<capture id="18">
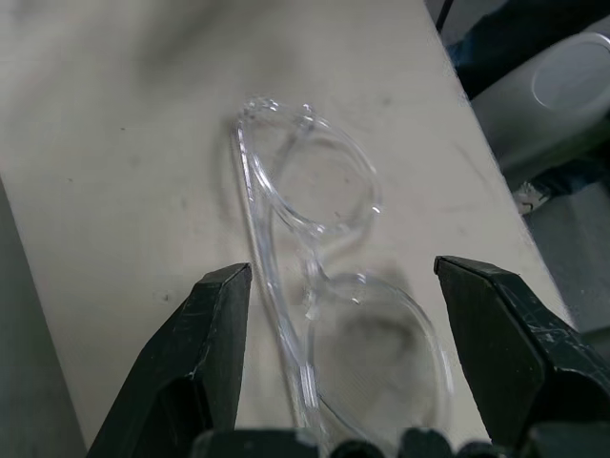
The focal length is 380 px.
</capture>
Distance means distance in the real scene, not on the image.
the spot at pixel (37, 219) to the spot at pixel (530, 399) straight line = 13.9 cm
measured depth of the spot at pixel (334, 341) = 11.1 cm
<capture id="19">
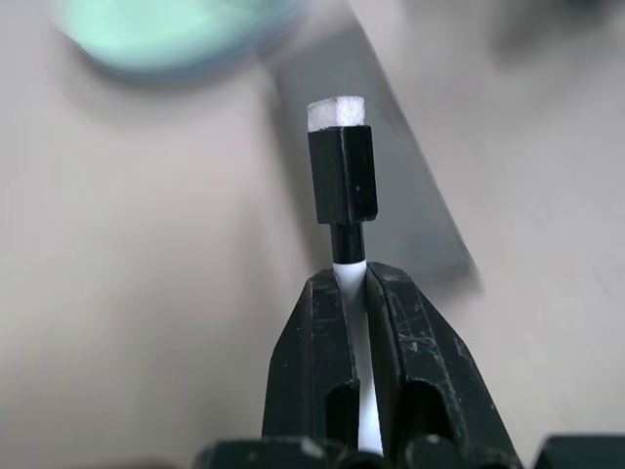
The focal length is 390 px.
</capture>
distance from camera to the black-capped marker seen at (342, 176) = 8.8 cm
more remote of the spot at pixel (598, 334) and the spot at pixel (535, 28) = The spot at pixel (535, 28)
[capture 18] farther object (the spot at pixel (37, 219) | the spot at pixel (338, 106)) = The spot at pixel (338, 106)
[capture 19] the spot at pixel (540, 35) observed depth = 19.8 cm
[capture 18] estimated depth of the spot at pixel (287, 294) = 11.5 cm
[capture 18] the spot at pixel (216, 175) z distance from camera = 12.8 cm
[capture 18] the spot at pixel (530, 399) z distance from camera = 6.4 cm
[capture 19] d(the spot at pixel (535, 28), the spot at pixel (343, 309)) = 20.7 cm
